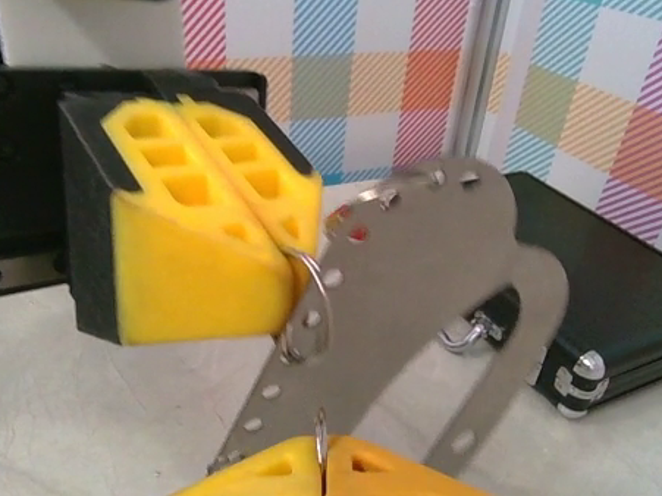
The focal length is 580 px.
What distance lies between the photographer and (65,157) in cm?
13.0

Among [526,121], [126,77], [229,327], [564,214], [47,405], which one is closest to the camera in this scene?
[229,327]

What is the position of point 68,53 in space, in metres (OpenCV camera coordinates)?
(-0.071, -0.052, 0.153)

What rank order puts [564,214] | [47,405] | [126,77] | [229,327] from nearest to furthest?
[229,327] < [126,77] < [47,405] < [564,214]

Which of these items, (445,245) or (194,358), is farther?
(194,358)

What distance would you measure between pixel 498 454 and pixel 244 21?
549 mm

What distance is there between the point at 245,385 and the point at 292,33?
46.1 centimetres

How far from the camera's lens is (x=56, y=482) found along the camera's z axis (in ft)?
1.243

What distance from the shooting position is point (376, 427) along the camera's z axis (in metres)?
0.442

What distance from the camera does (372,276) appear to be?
11.3cm

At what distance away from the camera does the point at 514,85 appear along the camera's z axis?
82.1 centimetres

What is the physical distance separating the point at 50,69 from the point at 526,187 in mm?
615

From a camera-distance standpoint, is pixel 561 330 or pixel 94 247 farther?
pixel 561 330

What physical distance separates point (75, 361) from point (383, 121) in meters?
0.555

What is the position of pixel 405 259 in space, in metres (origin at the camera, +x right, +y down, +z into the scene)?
(0.015, 0.002, 0.115)

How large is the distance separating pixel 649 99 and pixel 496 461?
44.8 cm

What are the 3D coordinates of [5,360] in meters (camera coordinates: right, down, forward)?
(-0.271, 0.093, 0.468)

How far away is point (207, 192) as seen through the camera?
123mm

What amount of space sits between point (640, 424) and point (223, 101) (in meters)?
0.456

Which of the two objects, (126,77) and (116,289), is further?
(126,77)

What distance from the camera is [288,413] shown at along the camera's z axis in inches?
4.59

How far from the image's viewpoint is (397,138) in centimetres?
88.0

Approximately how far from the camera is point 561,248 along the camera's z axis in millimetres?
564
